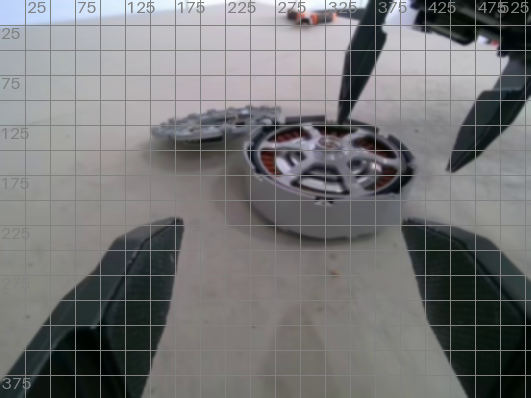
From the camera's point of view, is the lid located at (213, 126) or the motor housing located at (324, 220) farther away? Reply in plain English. Farther: the lid
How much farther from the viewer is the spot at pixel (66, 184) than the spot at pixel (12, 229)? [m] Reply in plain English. The gap is 0.031 m.
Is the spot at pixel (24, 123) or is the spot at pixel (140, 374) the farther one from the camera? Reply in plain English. Farther: the spot at pixel (24, 123)
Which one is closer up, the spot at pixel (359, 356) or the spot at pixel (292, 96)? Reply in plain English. The spot at pixel (359, 356), it seems.
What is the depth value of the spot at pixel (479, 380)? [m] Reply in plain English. I'd estimate 0.067 m.
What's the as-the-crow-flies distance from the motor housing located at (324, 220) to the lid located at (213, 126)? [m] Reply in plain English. About 0.107 m.
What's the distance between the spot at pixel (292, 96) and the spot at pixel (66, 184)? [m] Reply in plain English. Around 0.209 m.
